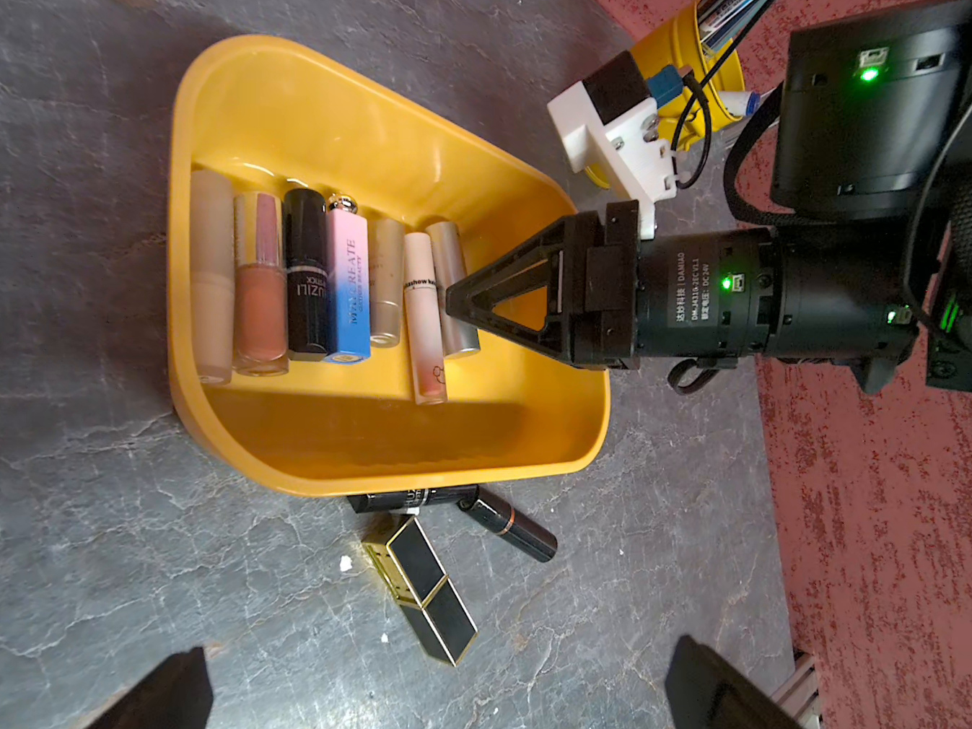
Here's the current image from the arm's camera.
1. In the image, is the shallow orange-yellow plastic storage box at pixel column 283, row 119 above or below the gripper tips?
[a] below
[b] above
b
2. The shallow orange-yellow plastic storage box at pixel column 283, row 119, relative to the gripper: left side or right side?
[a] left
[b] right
a
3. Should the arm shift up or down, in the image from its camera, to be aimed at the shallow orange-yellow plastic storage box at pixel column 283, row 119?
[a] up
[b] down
a
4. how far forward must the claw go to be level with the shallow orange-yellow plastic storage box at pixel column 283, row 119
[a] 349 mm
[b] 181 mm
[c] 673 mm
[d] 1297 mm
b
